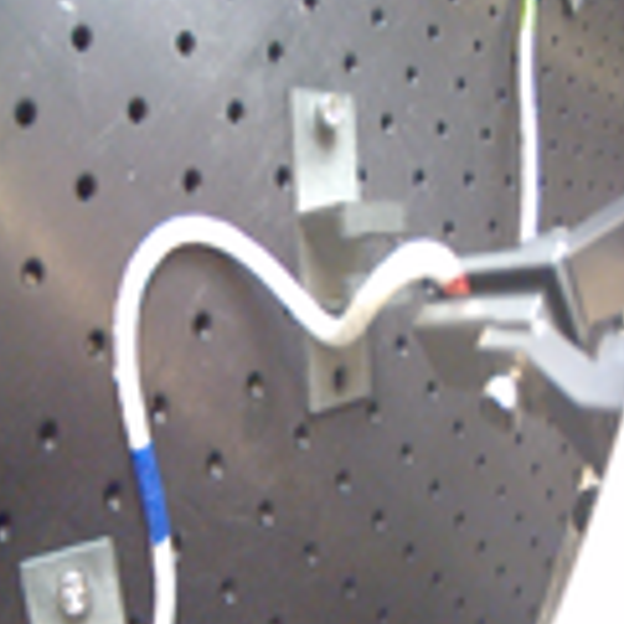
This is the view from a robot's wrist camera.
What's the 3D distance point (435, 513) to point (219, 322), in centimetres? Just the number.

12.3

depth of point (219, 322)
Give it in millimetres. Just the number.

169

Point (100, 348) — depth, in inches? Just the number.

6.2

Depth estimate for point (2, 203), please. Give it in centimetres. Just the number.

12.9

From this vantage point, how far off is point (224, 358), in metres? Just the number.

0.170

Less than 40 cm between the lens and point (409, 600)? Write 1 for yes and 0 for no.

1

